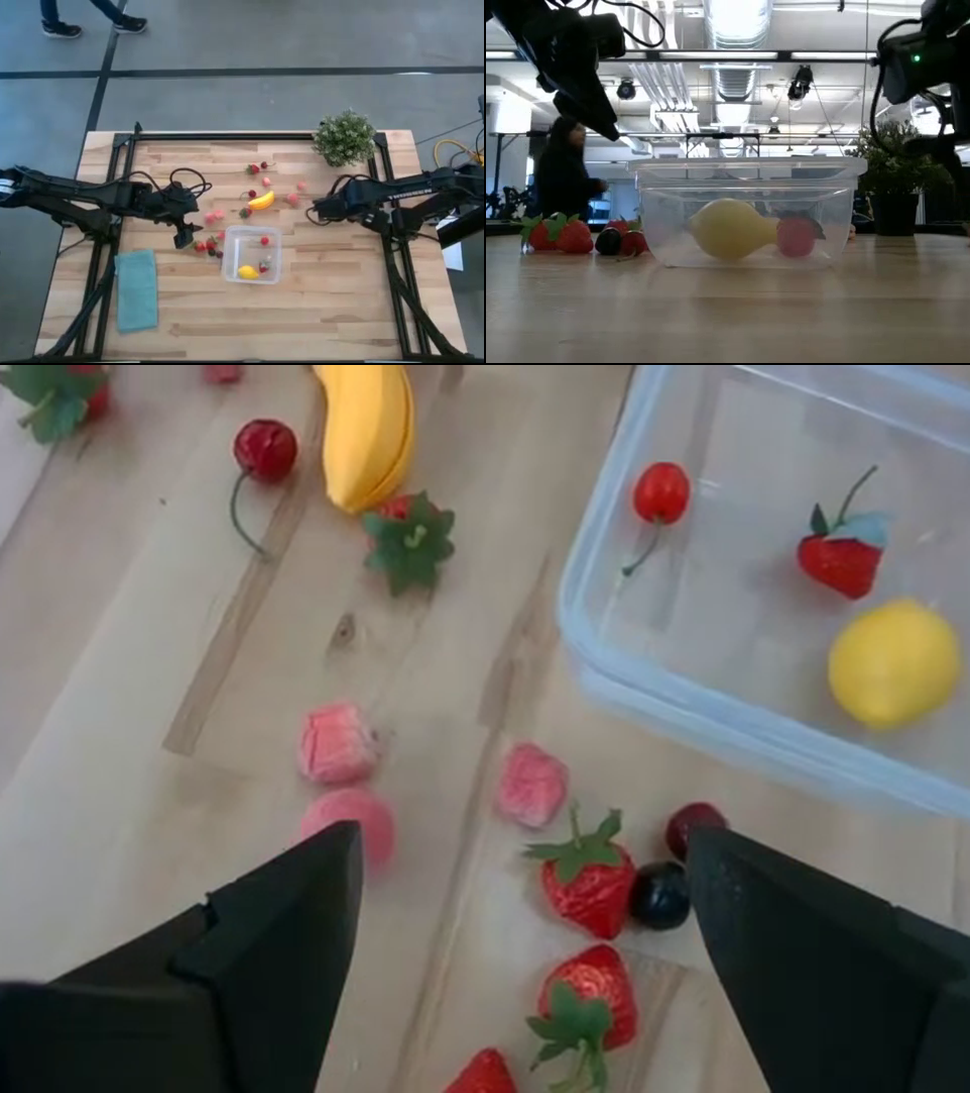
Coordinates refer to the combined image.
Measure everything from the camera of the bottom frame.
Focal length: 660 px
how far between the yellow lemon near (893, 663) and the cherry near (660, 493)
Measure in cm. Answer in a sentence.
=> The yellow lemon near (893, 663) and the cherry near (660, 493) are 11.3 cm apart.
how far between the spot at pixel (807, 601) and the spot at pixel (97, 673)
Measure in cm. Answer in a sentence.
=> The spot at pixel (807, 601) and the spot at pixel (97, 673) are 29.7 cm apart.
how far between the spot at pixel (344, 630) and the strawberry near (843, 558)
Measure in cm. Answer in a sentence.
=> The spot at pixel (344, 630) and the strawberry near (843, 558) are 21.1 cm apart.
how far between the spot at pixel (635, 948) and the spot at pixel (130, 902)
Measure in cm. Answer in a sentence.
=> The spot at pixel (635, 948) and the spot at pixel (130, 902) are 17.9 cm apart.
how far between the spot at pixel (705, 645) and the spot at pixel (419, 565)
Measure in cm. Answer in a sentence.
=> The spot at pixel (705, 645) and the spot at pixel (419, 565) are 12.5 cm apart.
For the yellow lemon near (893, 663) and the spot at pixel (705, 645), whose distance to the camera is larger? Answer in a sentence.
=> Between the yellow lemon near (893, 663) and the spot at pixel (705, 645), the greater distance from the camera belongs to the spot at pixel (705, 645).
